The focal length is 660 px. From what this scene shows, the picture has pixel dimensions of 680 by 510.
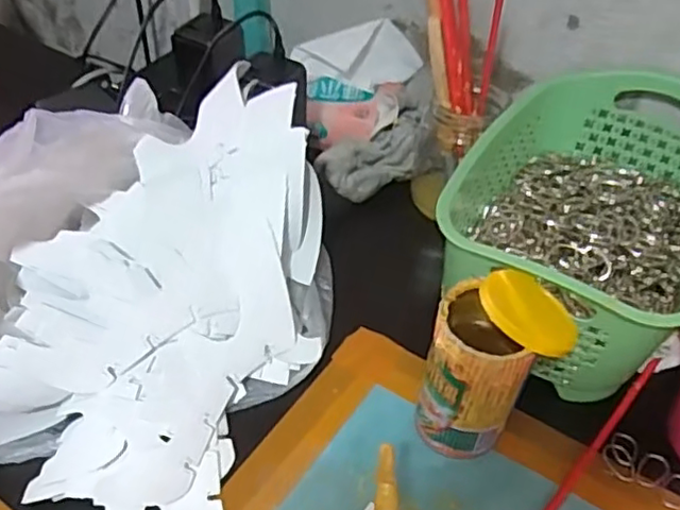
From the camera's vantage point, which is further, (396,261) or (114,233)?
(396,261)

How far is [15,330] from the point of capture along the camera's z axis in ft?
1.461

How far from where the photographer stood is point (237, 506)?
0.433m

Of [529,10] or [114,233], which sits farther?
[529,10]

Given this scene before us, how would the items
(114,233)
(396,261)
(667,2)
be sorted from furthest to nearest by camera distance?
(396,261), (667,2), (114,233)

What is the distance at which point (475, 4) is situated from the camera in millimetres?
653

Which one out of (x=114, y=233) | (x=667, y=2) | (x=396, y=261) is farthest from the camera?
(x=396, y=261)

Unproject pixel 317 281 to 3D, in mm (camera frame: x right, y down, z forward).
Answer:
(-22, 26, 556)

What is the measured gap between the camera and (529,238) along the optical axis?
0.570 meters

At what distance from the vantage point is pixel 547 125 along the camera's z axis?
63.3 cm

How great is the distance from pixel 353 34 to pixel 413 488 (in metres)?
0.471

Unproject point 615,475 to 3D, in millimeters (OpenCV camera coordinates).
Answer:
(192, 159, 464)

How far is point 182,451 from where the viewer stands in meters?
0.441

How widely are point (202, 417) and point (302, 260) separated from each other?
157 mm

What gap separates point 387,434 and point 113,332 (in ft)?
0.707

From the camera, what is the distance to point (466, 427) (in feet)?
1.429

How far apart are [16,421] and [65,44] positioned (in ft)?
2.602

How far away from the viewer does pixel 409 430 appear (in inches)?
19.06

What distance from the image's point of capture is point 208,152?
525 millimetres

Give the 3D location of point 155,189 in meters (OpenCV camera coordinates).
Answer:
(-0.147, -0.047, 0.519)

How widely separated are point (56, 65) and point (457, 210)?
28.10 inches

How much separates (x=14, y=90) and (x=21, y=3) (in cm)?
23.3
